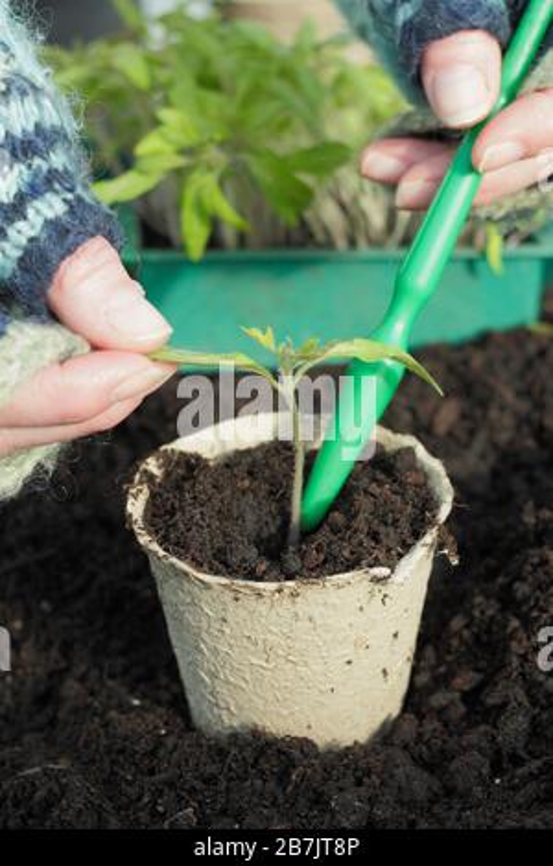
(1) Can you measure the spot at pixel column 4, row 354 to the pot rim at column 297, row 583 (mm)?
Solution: It's about 88 millimetres.
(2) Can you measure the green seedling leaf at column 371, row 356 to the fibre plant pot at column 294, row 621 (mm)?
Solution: It's about 70 millimetres.
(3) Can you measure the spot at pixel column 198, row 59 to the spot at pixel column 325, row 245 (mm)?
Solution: It's about 80 millimetres.
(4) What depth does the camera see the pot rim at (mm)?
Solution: Looks like 418 millimetres.
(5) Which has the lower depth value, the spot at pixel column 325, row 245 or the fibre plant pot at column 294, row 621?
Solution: The fibre plant pot at column 294, row 621, it seems.
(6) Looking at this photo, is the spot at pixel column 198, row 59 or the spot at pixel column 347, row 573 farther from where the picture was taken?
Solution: The spot at pixel column 198, row 59 is deeper.
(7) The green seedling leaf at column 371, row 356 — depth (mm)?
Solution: 404 millimetres, roughly.
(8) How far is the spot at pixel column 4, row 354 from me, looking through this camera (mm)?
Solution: That's 390 millimetres.
